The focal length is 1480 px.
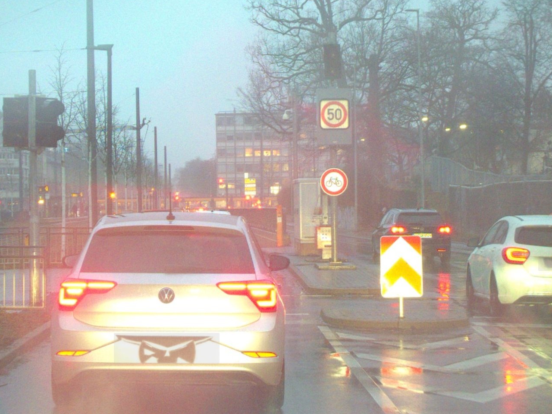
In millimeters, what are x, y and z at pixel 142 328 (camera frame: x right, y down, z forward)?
(-900, 814, 9913)

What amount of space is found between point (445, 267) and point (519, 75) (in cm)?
251

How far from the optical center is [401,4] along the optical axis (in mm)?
31898

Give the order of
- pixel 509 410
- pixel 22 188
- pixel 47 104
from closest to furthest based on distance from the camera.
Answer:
pixel 22 188
pixel 509 410
pixel 47 104

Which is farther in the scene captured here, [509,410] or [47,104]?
[47,104]

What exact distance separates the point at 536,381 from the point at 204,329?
33.7 feet

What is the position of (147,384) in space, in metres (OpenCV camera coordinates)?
(-0.85, 1.17, 9.82)

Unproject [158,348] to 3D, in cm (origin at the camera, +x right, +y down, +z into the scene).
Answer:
(-79, 94, 988)

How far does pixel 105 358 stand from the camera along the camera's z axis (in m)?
9.86

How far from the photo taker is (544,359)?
18.0 metres

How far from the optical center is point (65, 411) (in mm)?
9794

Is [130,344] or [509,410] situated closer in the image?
[130,344]

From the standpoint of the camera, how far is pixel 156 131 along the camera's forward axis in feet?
32.8

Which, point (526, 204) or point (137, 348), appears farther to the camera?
point (526, 204)

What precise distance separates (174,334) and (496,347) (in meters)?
9.04

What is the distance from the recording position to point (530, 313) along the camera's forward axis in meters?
18.2

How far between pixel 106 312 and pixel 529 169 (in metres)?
9.43

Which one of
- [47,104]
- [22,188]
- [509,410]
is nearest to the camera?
[22,188]

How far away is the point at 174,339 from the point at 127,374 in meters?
0.38

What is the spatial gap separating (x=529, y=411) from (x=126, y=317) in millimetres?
9331

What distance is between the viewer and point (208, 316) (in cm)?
991

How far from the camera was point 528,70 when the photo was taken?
18215 millimetres

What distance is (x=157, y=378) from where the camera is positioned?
387 inches
